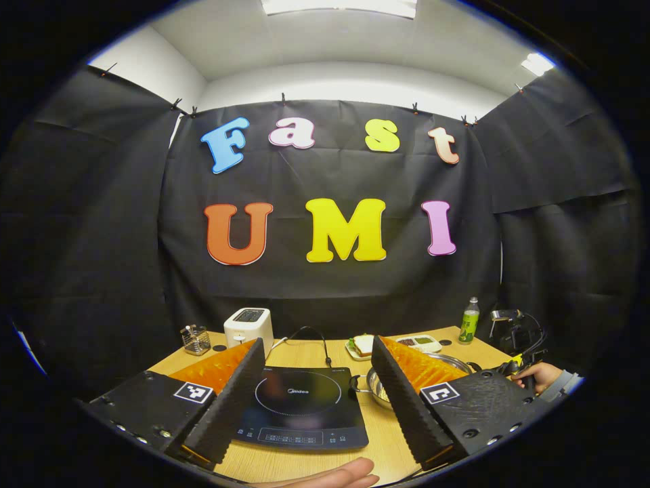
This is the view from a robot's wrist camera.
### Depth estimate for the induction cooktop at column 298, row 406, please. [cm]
32.2 centimeters

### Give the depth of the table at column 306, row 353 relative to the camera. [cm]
67.4 centimeters

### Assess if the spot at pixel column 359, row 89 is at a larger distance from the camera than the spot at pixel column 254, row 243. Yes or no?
Yes

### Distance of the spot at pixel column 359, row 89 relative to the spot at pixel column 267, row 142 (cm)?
83.7 centimeters

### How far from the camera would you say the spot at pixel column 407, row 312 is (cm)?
85.8 centimeters

